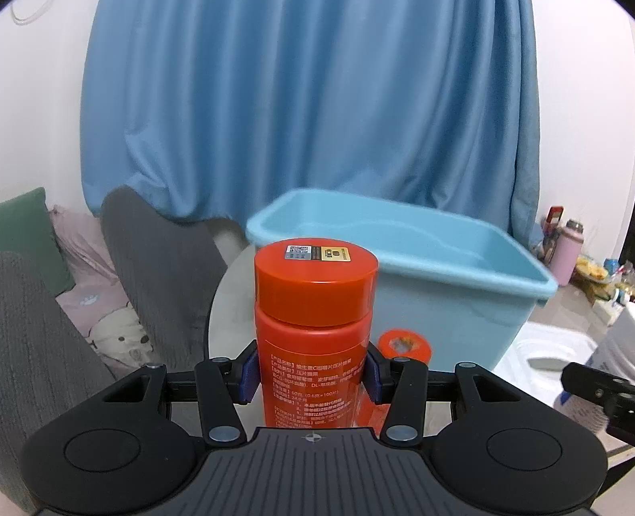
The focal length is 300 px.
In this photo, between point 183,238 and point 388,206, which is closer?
point 388,206

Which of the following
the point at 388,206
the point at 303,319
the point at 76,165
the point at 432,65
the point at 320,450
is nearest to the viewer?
the point at 320,450

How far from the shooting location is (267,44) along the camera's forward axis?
0.693 meters

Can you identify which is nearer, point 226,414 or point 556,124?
point 226,414

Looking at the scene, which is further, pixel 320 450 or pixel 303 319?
pixel 303 319

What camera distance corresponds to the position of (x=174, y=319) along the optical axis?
69.4 centimetres

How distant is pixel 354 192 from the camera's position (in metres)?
0.772

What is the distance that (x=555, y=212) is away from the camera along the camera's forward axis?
32.20 inches

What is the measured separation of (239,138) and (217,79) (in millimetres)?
206

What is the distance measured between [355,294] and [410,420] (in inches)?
1.74

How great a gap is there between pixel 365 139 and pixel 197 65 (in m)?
0.548

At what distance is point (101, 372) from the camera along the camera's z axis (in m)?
0.504

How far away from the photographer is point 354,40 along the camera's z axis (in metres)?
0.680

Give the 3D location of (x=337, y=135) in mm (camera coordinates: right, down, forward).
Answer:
(55, -338, 787)

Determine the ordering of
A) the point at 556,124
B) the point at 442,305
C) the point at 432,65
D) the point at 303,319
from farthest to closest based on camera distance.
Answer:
1. the point at 556,124
2. the point at 432,65
3. the point at 442,305
4. the point at 303,319

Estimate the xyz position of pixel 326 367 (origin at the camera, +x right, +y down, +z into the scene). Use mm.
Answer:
(3, 39, 102)

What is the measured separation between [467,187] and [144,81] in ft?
3.419

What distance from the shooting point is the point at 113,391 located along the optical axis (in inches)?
2.73

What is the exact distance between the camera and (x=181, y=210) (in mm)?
807

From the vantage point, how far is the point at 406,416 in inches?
2.58

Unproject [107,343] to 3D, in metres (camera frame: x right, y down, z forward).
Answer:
(-0.652, 0.254, 0.740)

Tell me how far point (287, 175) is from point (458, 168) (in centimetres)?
50.2

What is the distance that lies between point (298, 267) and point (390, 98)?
0.789 meters
